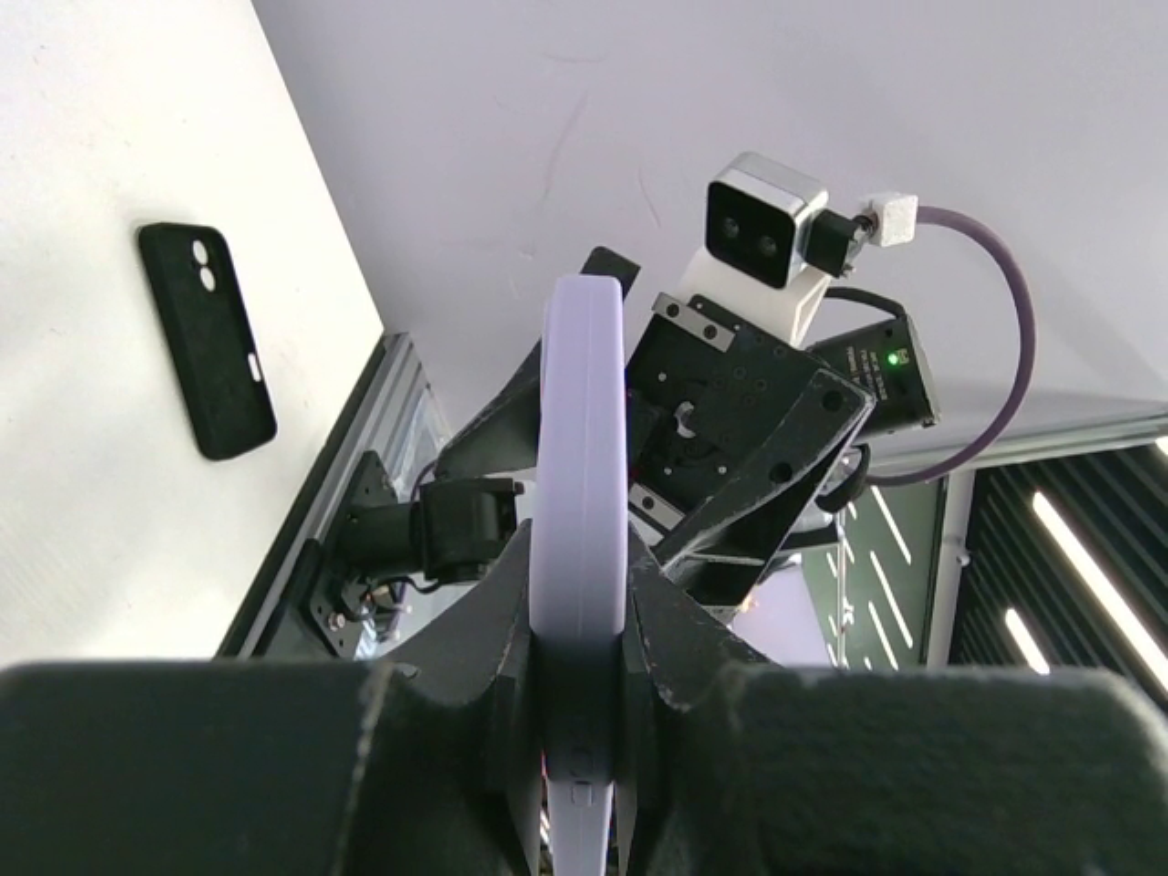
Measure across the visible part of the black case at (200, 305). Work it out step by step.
Real size ≈ 14.8 cm
Endpoints: (176, 224), (244, 452)
Apparent size = sqrt((244 - 176)^2 + (452 - 224)^2) = 238 px
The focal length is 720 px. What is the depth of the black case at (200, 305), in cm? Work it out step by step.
Distance from the camera = focal length * real size / apparent size = 720 * 14.8 / 238 = 44.8 cm
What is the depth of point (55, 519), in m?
0.334
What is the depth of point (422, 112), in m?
0.690
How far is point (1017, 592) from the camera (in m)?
3.955
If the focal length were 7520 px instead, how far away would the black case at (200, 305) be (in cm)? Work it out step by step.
Distance from the camera = focal length * real size / apparent size = 7520 * 14.8 / 238 = 467.6 cm
